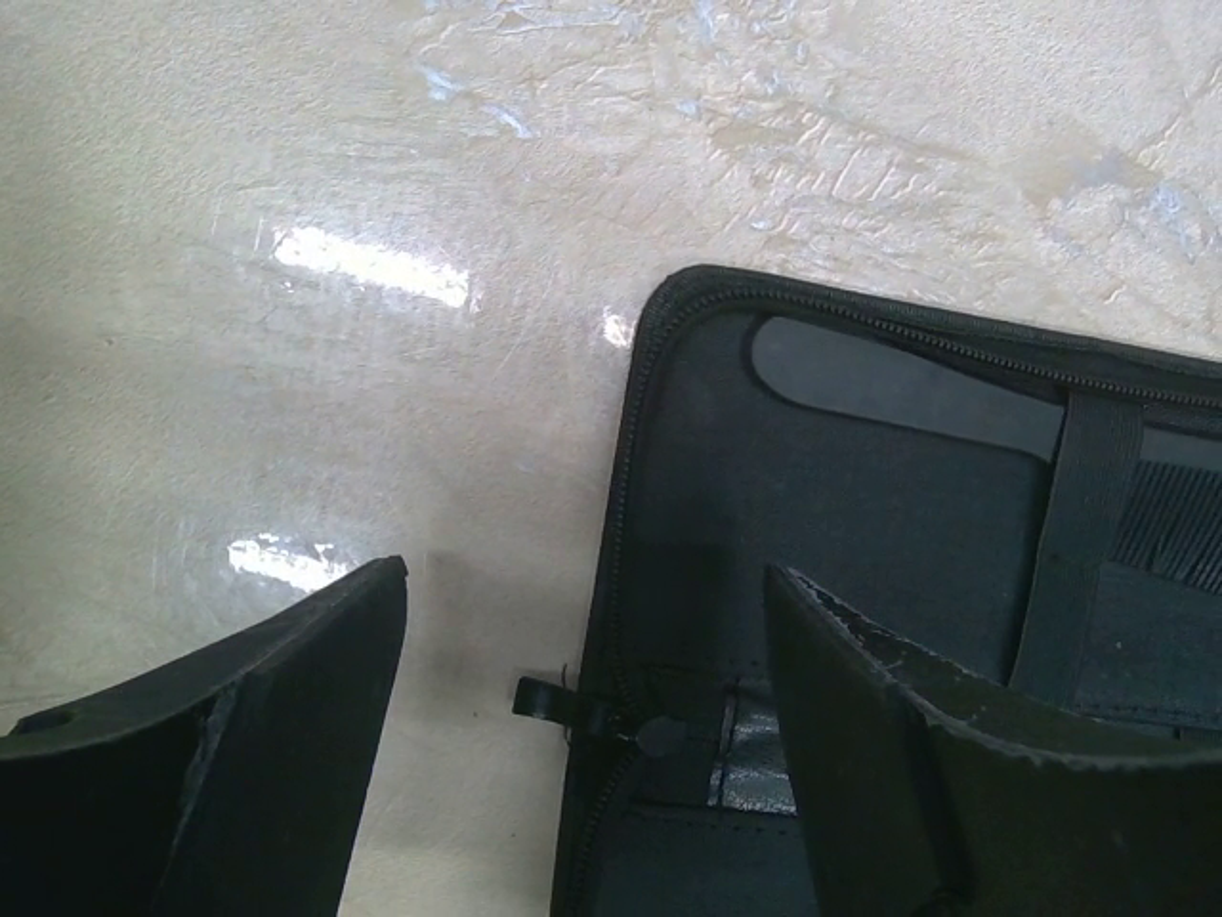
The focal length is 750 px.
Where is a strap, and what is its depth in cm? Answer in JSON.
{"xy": [1100, 434], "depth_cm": 16.5}
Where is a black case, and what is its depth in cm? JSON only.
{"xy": [1003, 488], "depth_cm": 16.5}
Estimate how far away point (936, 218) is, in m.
0.171
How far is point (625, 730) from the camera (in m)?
0.168
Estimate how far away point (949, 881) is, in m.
0.068
